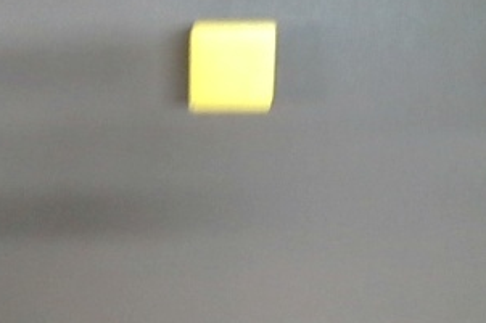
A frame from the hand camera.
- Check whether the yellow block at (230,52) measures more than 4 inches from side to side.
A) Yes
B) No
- B) No
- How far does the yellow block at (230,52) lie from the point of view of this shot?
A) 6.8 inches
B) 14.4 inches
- B) 14.4 inches
